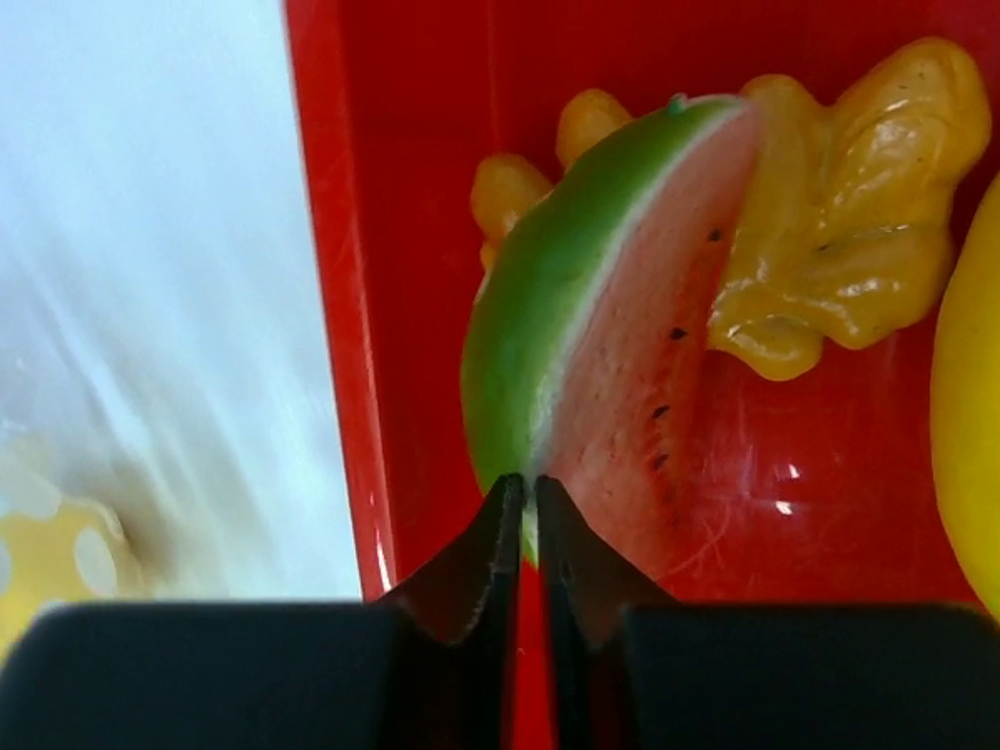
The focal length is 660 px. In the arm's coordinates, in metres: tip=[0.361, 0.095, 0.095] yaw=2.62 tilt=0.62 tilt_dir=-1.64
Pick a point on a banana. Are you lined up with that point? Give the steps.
Banana: pixel (997, 451)
Spot straight below the gripper: (602, 393)
Gap right in the picture ≈ 0.095 m
Gap up in the picture ≈ 0.015 m, after correcting for the viewing angle (in raw pixels, the point is below the landing spot)
Picture right, in the arm's axes = (cos(yaw), sin(yaw)) = (cos(2.62), sin(2.62)) = (-0.867, 0.498)
Picture up, in the arm's axes = (-sin(yaw), cos(yaw)) = (-0.498, -0.867)
Move = gap right × picture right + gap up × picture up = 0.095 × (-0.867, 0.498) + 0.015 × (-0.498, -0.867) = (-0.090, 0.034) m
Goal = tip + move = (0.361, 0.095) + (-0.090, 0.034) = (0.271, 0.129) m
Length of the move = √((-0.090)² + 0.034²) = 0.096 m
Lined up (within 0.02 m)? 0.096 ≥ 0.02, so no
